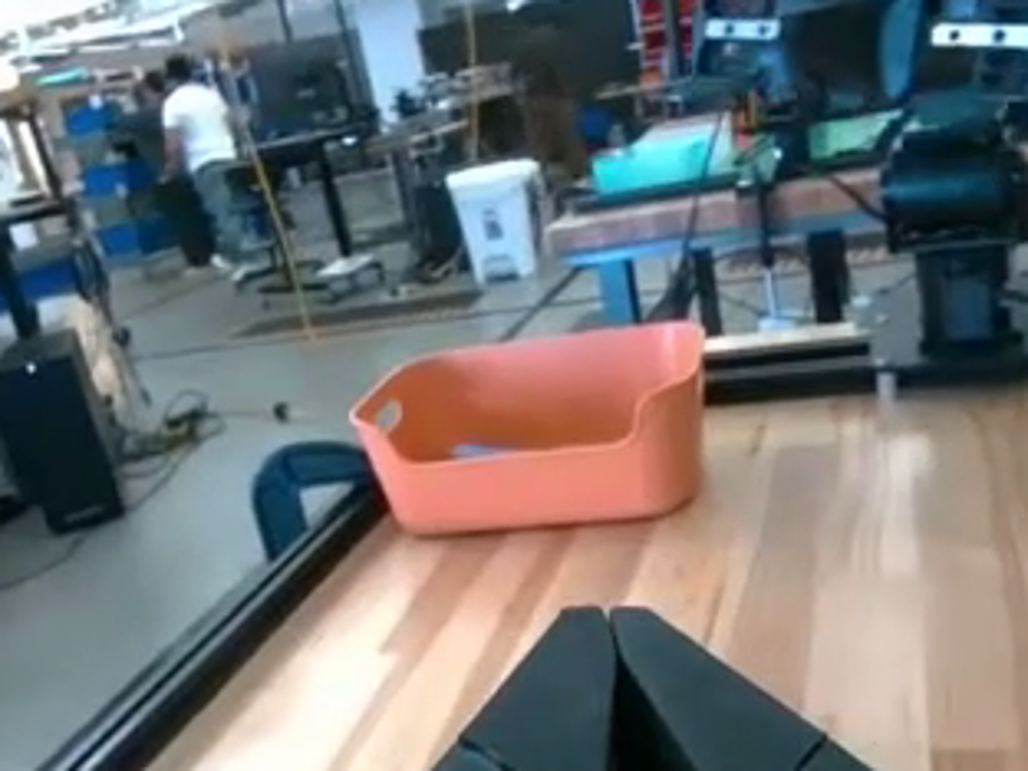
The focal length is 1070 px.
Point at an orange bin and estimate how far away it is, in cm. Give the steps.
Location: (598, 466)
Endpoints: (367, 453), (701, 414)
Size in the image = √((701 − 367)² + (453 − 414)²) = 336 px
Real size ≈ 18.9 cm
Depth = focal length × real size / size in the image = 1070 × 18.9 / 336 = 60.2 cm
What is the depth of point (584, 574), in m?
0.55
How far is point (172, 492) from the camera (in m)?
3.68
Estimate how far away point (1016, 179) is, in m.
0.64
